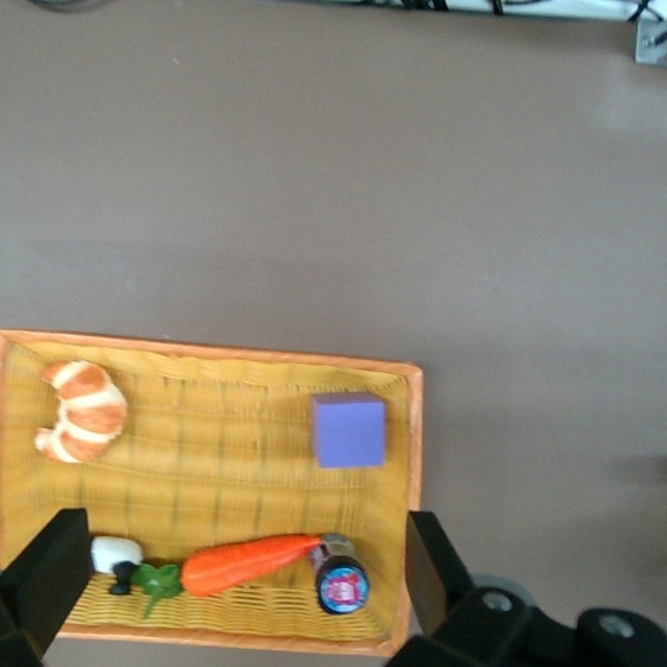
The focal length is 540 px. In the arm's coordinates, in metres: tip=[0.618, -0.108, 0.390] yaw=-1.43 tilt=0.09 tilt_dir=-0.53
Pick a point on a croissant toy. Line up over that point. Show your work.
Croissant toy: at (92, 409)
Going straight down, the gripper lands at: (251, 392)
Error right in the image ≈ -0.148 m
Error up in the image ≈ -0.005 m
Image right, in the arm's axes = (cos(yaw), sin(yaw)) = (cos(-1.43), sin(-1.43)) = (0.140, -0.990)
Image up, in the arm's axes = (-sin(yaw), cos(yaw)) = (0.990, 0.140)
Move = error right × image right + error up × image up = -0.148 × (0.140, -0.990) + (-0.005) × (0.990, 0.140) = (-0.026, 0.146) m
Goal = tip + move = (0.618, -0.108) + (-0.026, 0.146) = (0.592, 0.038) m
Length of the move = √((-0.026)² + 0.146²) = 0.148 m
Lined up already (within 0.02 m)? 0.148 ≥ 0.02, so no
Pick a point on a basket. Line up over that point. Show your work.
Basket: at (210, 464)
Going straight down, the gripper lands at: (251, 392)
Error right in the image ≈ -0.044 m
Error up in the image ≈ -0.074 m
Image right, in the arm's axes = (cos(yaw), sin(yaw)) = (cos(-1.43), sin(-1.43)) = (0.140, -0.990)
Image up, in the arm's axes = (-sin(yaw), cos(yaw)) = (0.990, 0.140)
Move = error right × image right + error up × image up = -0.044 × (0.140, -0.990) + (-0.074) × (0.990, 0.140) = (-0.079, 0.033) m
Goal = tip + move = (0.618, -0.108) + (-0.079, 0.033) = (0.539, -0.075) m
Length of the move = √((-0.079)² + 0.033²) = 0.086 m
Lined up already (within 0.02 m)? 0.086 ≥ 0.02, so no
